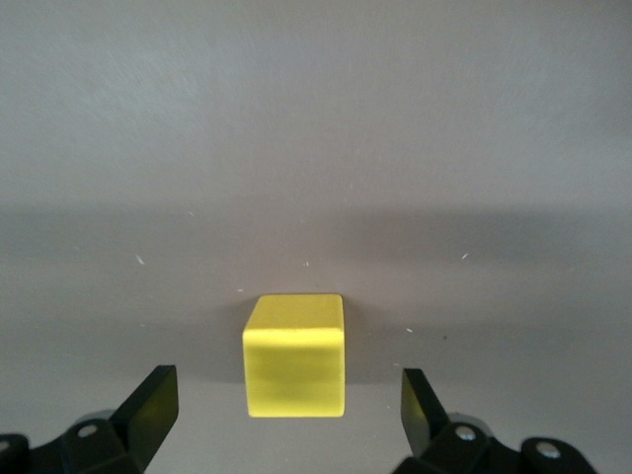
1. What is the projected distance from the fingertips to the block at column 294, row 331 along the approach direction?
Roughly 0.027 m.
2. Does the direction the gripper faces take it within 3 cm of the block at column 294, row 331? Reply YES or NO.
YES
